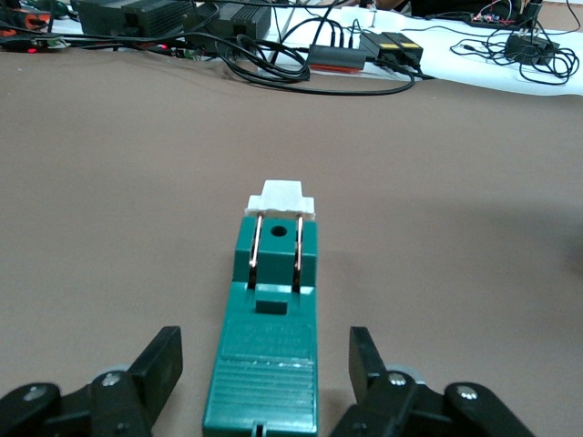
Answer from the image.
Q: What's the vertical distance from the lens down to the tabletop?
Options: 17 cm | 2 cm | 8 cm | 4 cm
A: 17 cm
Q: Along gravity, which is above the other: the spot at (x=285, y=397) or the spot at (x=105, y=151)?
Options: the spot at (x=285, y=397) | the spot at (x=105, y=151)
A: the spot at (x=285, y=397)
